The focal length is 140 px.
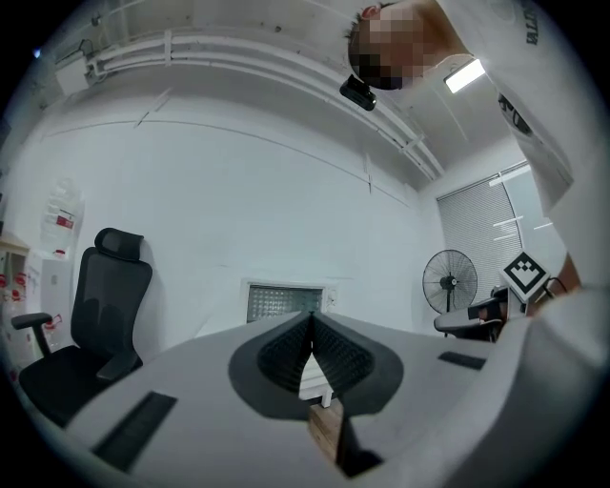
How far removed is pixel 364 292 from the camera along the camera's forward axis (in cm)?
116.3

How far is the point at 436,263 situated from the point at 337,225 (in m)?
1.433

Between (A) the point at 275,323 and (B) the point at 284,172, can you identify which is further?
(B) the point at 284,172

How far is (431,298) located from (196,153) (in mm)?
2749

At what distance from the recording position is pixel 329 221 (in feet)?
3.812

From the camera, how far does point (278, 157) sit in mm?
1098

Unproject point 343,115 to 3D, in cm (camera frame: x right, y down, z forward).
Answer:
(55.0, -189.1, 168.5)

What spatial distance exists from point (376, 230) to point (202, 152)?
1.700 meters

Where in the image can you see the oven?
[283,301]

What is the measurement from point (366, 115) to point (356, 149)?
0.457 m

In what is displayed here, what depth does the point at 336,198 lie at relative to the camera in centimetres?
125.5

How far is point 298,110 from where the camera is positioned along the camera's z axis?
4.520 ft

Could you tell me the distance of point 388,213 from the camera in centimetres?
156.0

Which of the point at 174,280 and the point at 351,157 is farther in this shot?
the point at 351,157

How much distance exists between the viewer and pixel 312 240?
1.061 metres

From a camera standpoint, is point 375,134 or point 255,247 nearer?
point 255,247

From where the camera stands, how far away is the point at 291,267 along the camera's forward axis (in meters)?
0.956

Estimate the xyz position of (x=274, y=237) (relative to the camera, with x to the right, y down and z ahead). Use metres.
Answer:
(-0.212, -0.035, 0.951)
